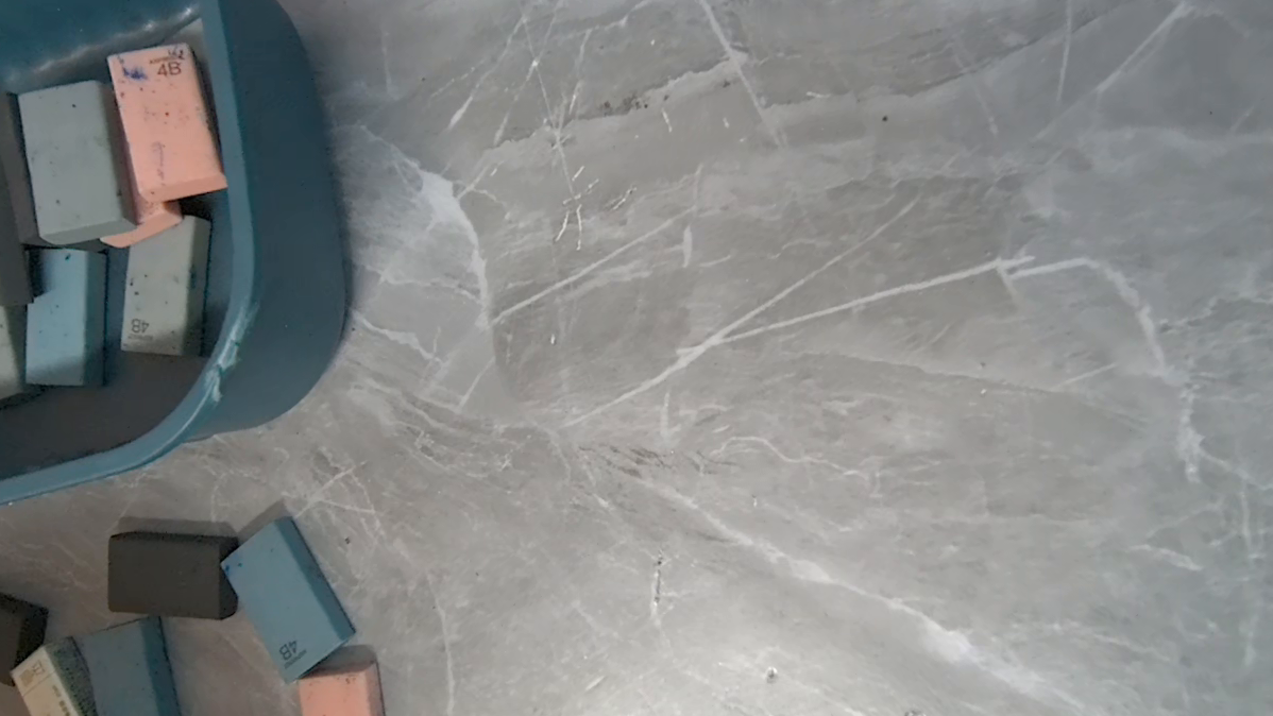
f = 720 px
1. In the real world, how wide is the grey-blue eraser near [290, 602]?
about 28 millimeters
2. Along whichever side is longest, how long is the grey-blue eraser near [290, 602]?
about 44 millimeters
